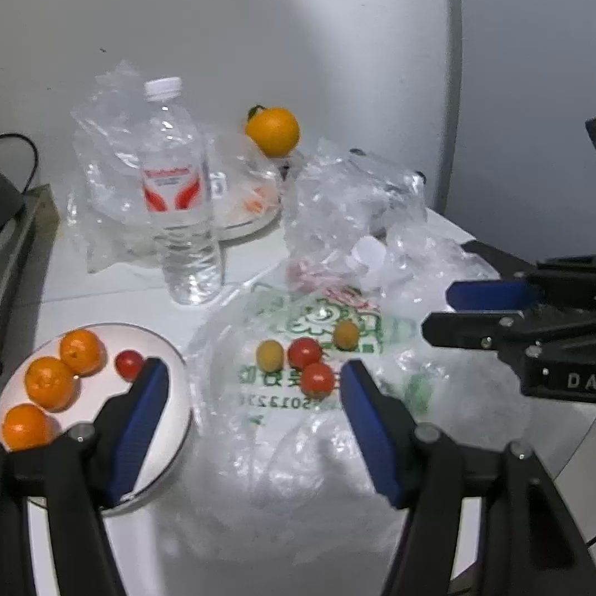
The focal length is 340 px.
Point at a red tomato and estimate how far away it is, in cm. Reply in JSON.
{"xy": [304, 351], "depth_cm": 27.0}
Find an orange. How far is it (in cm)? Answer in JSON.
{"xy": [82, 351], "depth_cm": 25.9}
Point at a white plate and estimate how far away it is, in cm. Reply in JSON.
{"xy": [94, 388], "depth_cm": 26.2}
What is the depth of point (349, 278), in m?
0.308
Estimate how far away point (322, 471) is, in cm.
20.4
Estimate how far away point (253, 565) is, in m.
0.152
